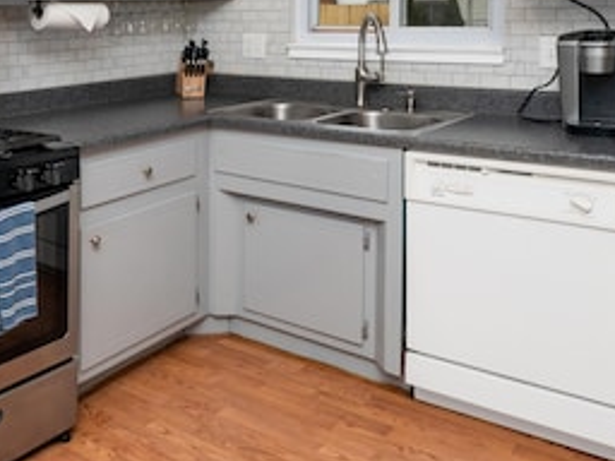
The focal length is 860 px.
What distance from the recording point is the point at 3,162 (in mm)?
2359

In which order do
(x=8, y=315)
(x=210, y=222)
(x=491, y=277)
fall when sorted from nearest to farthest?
(x=8, y=315) < (x=491, y=277) < (x=210, y=222)

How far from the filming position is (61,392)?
107 inches

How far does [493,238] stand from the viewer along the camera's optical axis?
2.95 m

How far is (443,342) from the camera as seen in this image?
312cm

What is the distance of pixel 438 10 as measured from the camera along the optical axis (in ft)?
12.3

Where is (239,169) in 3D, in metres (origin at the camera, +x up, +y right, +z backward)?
(0.24, -0.28, -3.43)

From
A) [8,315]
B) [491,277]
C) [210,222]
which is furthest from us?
[210,222]

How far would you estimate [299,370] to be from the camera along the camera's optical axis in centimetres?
342

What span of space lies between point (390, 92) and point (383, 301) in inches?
39.4

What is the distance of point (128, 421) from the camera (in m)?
2.93

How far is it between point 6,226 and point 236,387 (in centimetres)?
120

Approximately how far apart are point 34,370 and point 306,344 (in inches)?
48.1

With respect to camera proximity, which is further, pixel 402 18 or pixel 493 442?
pixel 402 18

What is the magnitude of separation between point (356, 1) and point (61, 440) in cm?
231

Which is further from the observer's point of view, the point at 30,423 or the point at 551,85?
the point at 551,85

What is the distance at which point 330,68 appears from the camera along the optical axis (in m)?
3.94

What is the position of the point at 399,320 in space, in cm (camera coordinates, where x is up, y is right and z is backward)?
(-31, 31, -319)

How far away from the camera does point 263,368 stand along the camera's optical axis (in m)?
3.42

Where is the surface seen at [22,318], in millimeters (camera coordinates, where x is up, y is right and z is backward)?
(-259, -830, -2466)

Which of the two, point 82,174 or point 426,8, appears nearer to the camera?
point 82,174

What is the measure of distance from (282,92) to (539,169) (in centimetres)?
154

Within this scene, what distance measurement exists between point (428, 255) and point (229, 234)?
86cm
